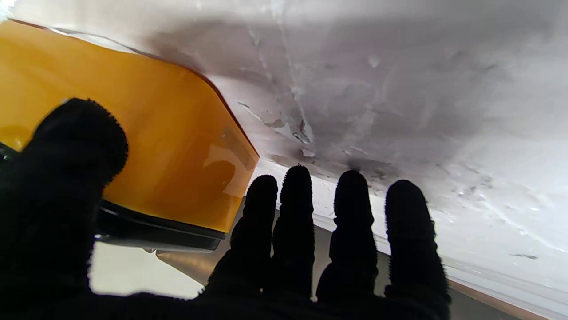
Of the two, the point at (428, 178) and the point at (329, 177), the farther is the point at (329, 177).
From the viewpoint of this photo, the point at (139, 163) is 9.1 cm away.
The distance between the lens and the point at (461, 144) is 7.7 cm.
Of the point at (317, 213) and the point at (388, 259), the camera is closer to the point at (317, 213).
